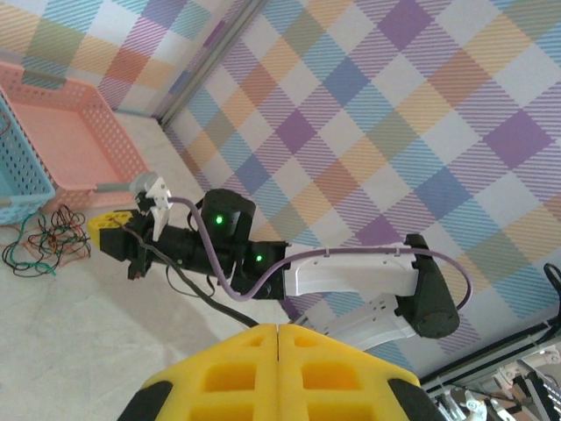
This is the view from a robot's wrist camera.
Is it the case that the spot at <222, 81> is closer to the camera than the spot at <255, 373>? nope
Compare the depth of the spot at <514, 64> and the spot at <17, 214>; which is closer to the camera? the spot at <17, 214>
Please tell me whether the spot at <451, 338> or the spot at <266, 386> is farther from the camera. the spot at <451, 338>
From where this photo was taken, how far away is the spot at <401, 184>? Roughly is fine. approximately 809mm
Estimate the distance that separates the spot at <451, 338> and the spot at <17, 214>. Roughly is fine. approximately 893mm
